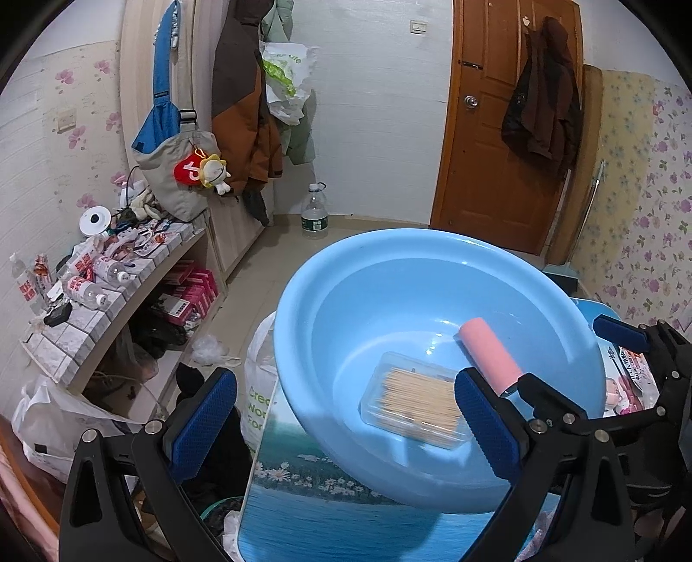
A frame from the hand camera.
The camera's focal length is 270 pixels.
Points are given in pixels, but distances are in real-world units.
1. Report the point-to-point distance between the point at (x=287, y=230) and the point at (x=413, y=284).
roughly 1.472 m
2. distance camera the point at (x=365, y=336)
The point at (x=365, y=336) sits about 0.257 m away.
3. Which is farther away in this picture, the point at (x=192, y=90) or the point at (x=531, y=165)?
That would be the point at (x=531, y=165).
